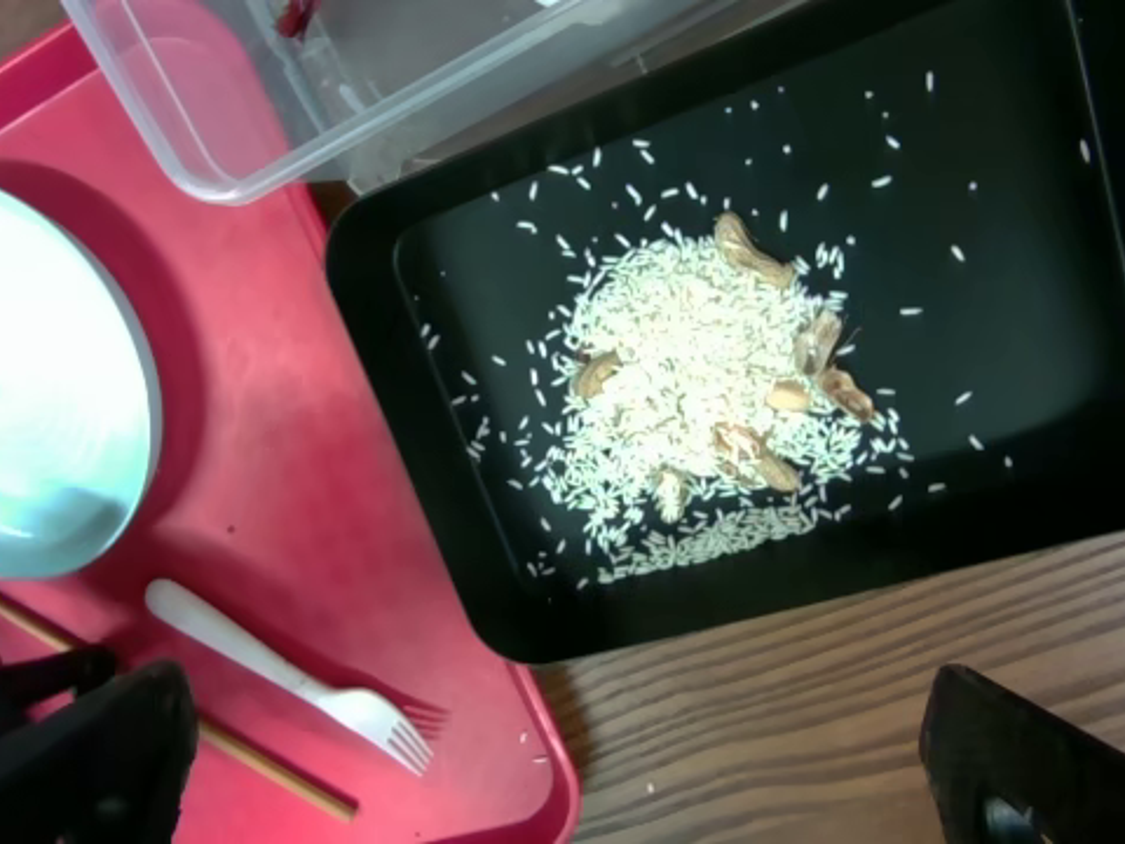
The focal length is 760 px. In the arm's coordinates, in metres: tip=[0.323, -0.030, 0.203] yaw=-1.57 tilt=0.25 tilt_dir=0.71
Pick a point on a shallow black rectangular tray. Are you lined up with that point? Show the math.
Shallow black rectangular tray: at (1083, 327)
Where the gripper would land: (647, 384)
Gap right in the image ≈ 0.150 m
Gap up in the image ≈ 0.026 m
Image right, in the arm's axes = (cos(yaw), sin(yaw)) = (cos(-1.57), sin(-1.57)) = (0.001, -1.000)
Image up, in the arm's axes = (-sin(yaw), cos(yaw)) = (1.000, 0.001)
Move = gap right × image right + gap up × image up = 0.150 × (0.001, -1.000) + 0.026 × (1.000, 0.001) = (0.026, -0.150) m
New position = tip + move = (0.323, -0.030) + (0.026, -0.150) = (0.349, -0.180) m
Distance to move = √(0.026² + (-0.150)²) = 0.152 m
Lined up (within 0.02 m)? 0.152 ≥ 0.02, so no
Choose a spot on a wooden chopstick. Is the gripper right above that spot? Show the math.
Wooden chopstick: at (10, 613)
Where the gripper would land: (647, 384)
Gap right in the image ≈ -0.322 m
Gap up in the image ≈ -0.134 m
Image right, in the arm's axes = (cos(yaw), sin(yaw)) = (cos(-1.57), sin(-1.57)) = (0.001, -1.000)
Image up, in the arm's axes = (-sin(yaw), cos(yaw)) = (1.000, 0.001)
Move = gap right × image right + gap up × image up = -0.322 × (0.001, -1.000) + (-0.134) × (1.000, 0.001) = (-0.134, 0.322) m
New position = tip + move = (0.323, -0.030) + (-0.134, 0.322) = (0.189, 0.292) m
Distance to move = √((-0.134)² + 0.322²) = 0.349 m
Lined up (within 0.02 m)? 0.349 ≥ 0.02, so no
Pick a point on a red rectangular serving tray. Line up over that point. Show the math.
Red rectangular serving tray: at (280, 526)
Where the gripper would land: (647, 384)
Gap right in the image ≈ -0.164 m
Gap up in the image ≈ -0.073 m
Image right, in the arm's axes = (cos(yaw), sin(yaw)) = (cos(-1.57), sin(-1.57)) = (0.001, -1.000)
Image up, in the arm's axes = (-sin(yaw), cos(yaw)) = (1.000, 0.001)
Move = gap right × image right + gap up × image up = -0.164 × (0.001, -1.000) + (-0.073) × (1.000, 0.001) = (-0.073, 0.164) m
New position = tip + move = (0.323, -0.030) + (-0.073, 0.164) = (0.250, 0.134) m
Distance to move = √((-0.073)² + 0.164²) = 0.180 m
Already lined up (within 0.02 m)? 0.180 ≥ 0.02, so no
